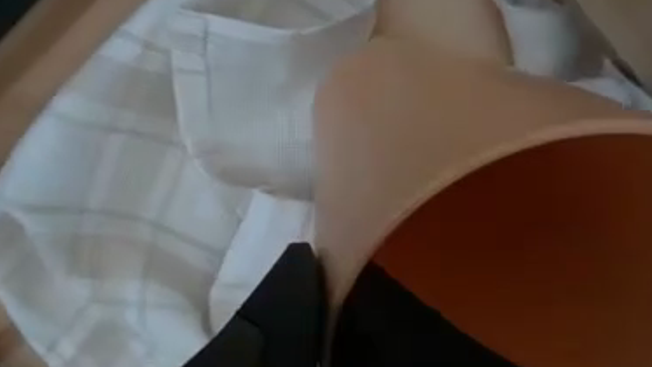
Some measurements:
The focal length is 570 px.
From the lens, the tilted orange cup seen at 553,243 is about 6 inches away.
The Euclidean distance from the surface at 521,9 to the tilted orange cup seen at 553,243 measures 4 inches.
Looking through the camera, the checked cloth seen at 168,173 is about 9 inches away.
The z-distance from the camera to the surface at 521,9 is 9 inches.
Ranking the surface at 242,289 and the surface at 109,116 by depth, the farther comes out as the surface at 242,289.
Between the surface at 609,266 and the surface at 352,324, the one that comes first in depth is the surface at 352,324.
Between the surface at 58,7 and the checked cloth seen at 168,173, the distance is 3 inches.
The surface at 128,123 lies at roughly 9 inches from the camera.
